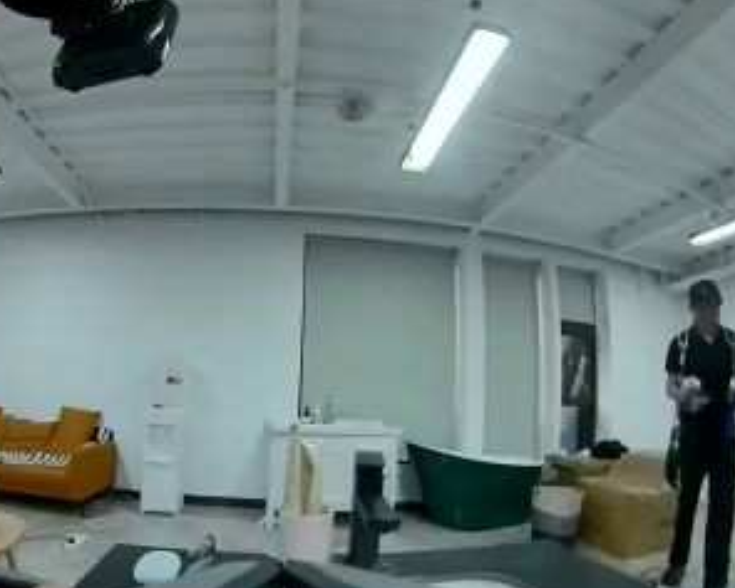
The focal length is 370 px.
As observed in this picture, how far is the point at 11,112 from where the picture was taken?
1.761 m

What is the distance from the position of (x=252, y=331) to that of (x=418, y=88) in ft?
7.120

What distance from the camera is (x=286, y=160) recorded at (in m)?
2.619

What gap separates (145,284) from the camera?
9.679 ft

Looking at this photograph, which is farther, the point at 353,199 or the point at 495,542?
the point at 353,199

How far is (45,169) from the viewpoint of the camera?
223.7cm

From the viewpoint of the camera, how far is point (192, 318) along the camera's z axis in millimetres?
2968

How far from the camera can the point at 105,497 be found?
7.556 ft

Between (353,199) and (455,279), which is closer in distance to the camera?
(353,199)

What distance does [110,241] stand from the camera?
9.766 ft

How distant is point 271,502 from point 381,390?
1.415 meters

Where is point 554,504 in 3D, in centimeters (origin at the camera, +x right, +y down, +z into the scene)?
(133.3, 134.0, 223.4)

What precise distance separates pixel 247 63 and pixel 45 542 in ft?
10.025

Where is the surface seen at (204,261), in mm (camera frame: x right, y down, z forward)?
(-1404, -324, 3127)

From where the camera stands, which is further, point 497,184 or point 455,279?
point 455,279

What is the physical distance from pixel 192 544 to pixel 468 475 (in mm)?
1994

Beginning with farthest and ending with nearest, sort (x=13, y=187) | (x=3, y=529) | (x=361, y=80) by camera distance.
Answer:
(x=13, y=187) > (x=361, y=80) > (x=3, y=529)

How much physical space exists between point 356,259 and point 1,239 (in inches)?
141.45

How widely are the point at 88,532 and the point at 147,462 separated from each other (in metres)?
0.718

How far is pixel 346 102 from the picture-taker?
76.75 inches

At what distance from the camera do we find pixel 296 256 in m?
3.337

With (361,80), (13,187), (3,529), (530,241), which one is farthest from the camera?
(530,241)

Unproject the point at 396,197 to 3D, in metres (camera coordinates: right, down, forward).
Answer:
(0.264, -0.867, 3.469)
